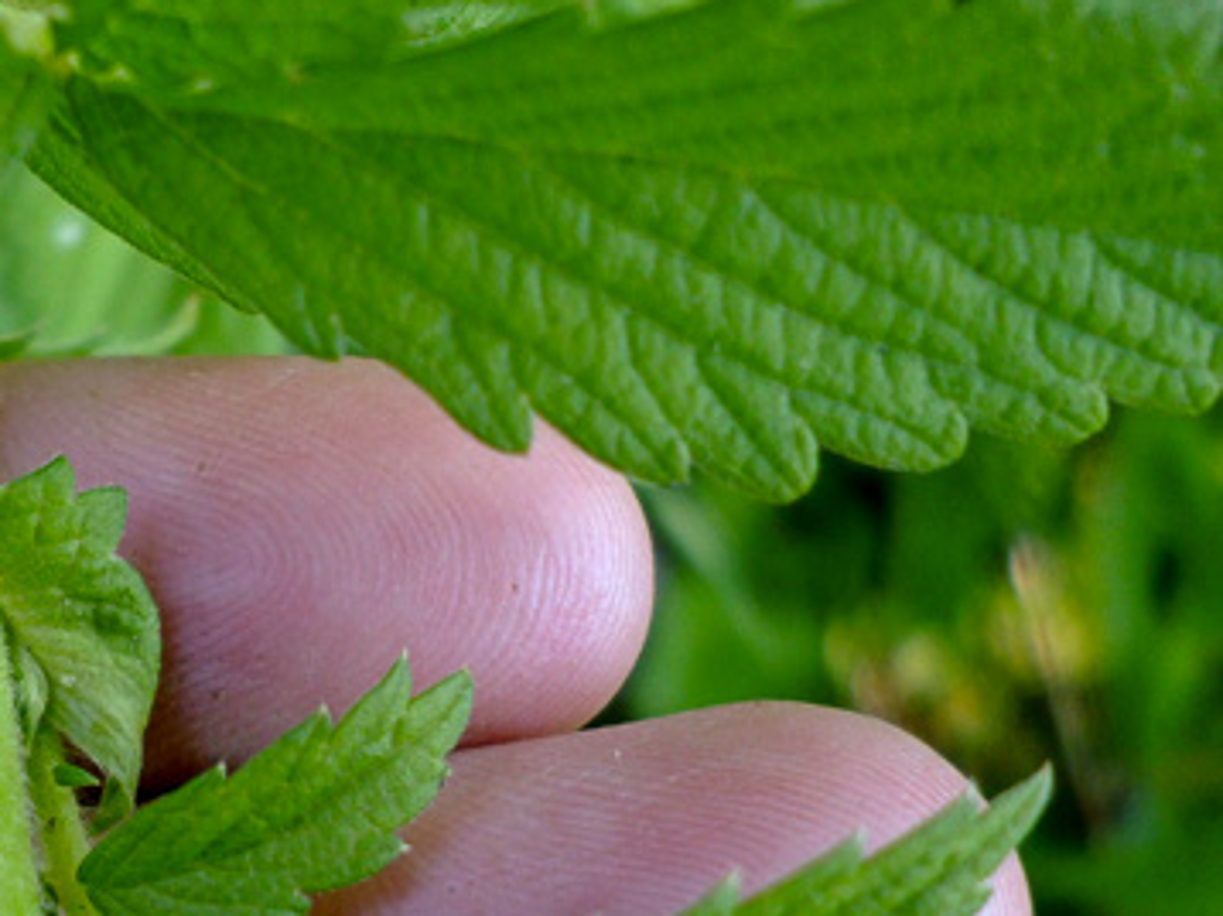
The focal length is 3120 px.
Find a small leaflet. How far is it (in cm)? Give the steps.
Position in the image: (281, 818)
Edge pixels: (104, 914), (466, 716)
Size in pixels = sqrt((466 - 104)**2 + (914 - 716)**2) = 413 px
True size ~ 1.9 cm
Distance from the camera = focal length * true size / size in pixels = 3120 * 1.9 / 413 = 14.4 cm
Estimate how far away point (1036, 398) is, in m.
0.128
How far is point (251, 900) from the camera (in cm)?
14.1
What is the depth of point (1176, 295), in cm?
12.5
